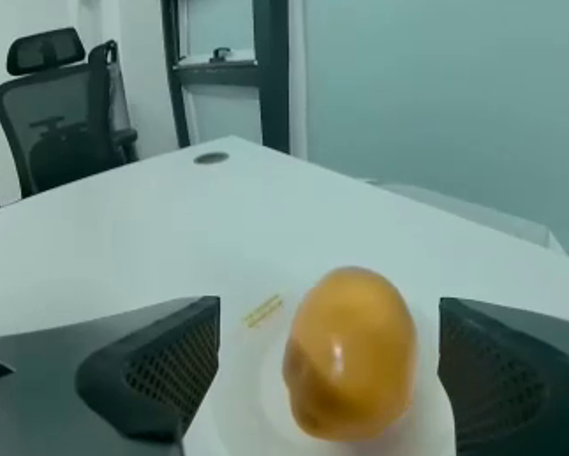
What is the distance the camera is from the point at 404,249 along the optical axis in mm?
281

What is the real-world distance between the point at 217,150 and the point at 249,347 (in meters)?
0.455

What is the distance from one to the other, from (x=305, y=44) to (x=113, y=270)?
89.0 centimetres

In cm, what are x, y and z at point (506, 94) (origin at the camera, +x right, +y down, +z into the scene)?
(53.2, -30.3, 45.0)

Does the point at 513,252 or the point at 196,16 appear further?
the point at 196,16

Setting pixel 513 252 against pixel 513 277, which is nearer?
pixel 513 277

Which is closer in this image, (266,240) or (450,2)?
(266,240)

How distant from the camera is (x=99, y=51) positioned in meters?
1.292

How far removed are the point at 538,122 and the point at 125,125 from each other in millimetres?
1935

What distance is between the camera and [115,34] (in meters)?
1.215

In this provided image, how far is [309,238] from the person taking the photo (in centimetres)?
31.1

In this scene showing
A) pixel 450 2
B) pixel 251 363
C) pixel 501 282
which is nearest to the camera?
pixel 251 363

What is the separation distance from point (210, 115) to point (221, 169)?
1136 millimetres

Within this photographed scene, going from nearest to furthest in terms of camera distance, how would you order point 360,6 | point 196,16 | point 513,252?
point 513,252 < point 360,6 < point 196,16

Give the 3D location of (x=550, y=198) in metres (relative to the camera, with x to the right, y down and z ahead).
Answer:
(0.678, -0.041, 0.487)

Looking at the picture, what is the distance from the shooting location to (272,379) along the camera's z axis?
0.611ft

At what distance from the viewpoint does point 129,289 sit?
0.259 m

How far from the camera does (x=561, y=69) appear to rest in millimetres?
329

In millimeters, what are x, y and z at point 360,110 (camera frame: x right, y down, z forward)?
(240, -376, 772)

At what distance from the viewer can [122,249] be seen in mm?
308

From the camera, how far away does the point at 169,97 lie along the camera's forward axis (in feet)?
4.944

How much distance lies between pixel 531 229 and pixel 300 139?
853 millimetres

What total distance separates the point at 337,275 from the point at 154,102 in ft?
5.648
